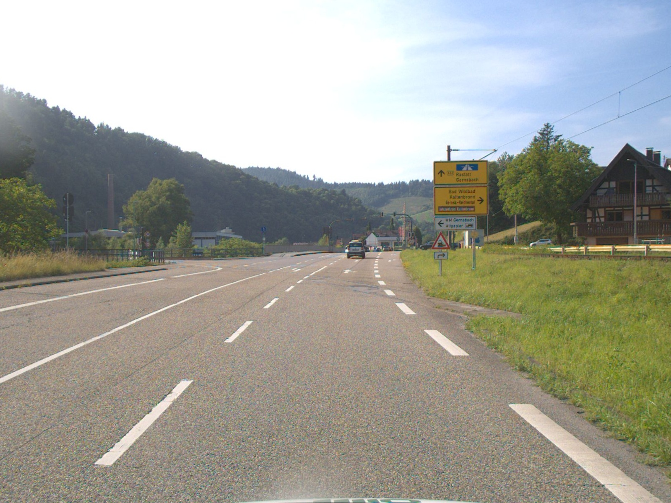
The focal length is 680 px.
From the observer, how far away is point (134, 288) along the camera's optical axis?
20.1m

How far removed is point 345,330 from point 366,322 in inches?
46.6

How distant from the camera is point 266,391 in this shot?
22.2 feet

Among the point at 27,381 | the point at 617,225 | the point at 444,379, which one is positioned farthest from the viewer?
the point at 617,225

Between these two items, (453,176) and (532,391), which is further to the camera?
(453,176)

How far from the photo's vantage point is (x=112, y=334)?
1049 cm

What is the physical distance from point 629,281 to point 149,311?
11002 millimetres

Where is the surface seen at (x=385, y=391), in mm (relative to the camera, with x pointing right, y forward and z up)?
(496, 6793, -1338)

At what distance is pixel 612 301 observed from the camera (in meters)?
15.0

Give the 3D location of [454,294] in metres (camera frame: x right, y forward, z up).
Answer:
(3.51, 20.01, -1.21)

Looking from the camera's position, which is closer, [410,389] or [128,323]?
[410,389]

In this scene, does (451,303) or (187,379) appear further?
(451,303)

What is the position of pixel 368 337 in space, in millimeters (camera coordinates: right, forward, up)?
(514, 10600, -1287)

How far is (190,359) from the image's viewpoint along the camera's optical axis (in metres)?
8.46

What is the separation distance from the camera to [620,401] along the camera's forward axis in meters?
6.10

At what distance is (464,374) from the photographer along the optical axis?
7.84 m

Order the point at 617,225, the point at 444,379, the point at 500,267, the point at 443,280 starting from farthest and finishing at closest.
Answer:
the point at 617,225 → the point at 500,267 → the point at 443,280 → the point at 444,379

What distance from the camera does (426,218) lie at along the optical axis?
29059 mm

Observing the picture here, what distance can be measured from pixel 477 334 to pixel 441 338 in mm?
886

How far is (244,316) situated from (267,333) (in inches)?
94.4

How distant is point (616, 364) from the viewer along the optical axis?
728 centimetres

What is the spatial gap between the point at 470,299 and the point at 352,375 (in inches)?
452

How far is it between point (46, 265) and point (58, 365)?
2167 centimetres
